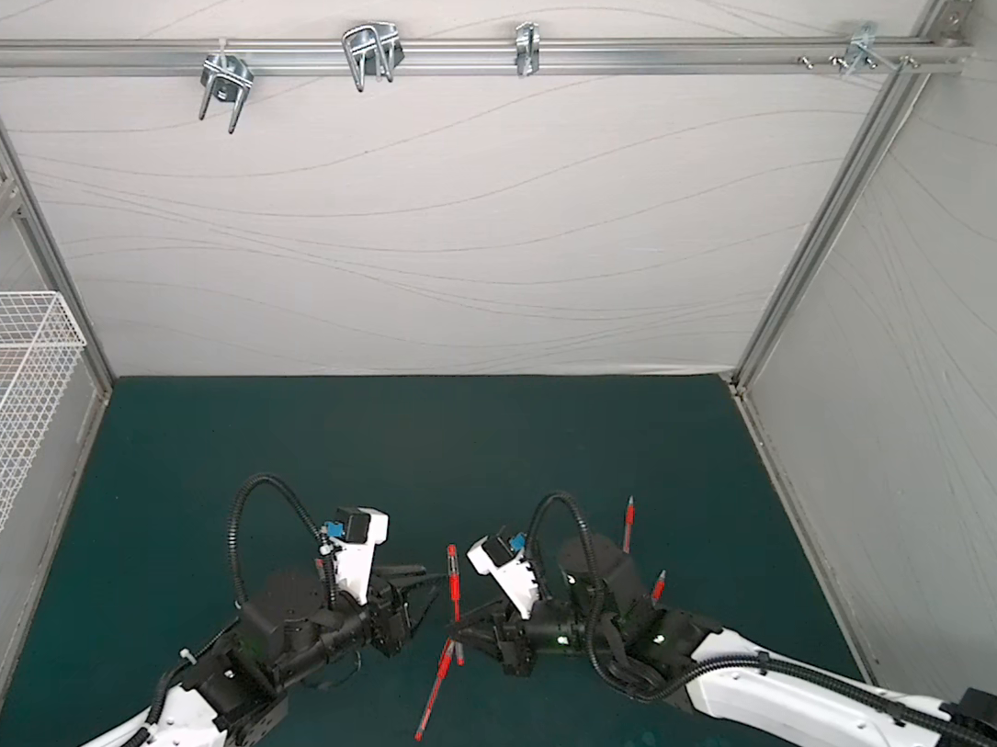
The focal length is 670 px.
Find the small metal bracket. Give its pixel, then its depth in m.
(528, 61), 0.797 m
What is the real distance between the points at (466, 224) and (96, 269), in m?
0.594
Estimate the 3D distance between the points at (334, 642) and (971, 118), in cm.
95.7
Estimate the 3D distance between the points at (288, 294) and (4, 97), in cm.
45.9
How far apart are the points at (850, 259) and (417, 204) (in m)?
0.658
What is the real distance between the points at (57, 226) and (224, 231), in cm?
25.1
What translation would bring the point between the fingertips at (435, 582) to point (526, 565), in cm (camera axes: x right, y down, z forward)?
9.6, -2.6, -3.4
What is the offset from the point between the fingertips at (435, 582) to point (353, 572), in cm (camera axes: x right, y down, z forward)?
-8.6, -2.6, -7.5
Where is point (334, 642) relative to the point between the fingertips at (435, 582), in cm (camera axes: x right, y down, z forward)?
-10.3, 3.8, -9.4
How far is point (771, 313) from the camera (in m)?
1.154
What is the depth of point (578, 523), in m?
0.599
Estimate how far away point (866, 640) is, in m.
0.975
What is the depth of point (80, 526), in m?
1.063
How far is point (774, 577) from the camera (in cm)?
99.1
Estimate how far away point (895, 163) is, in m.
0.918
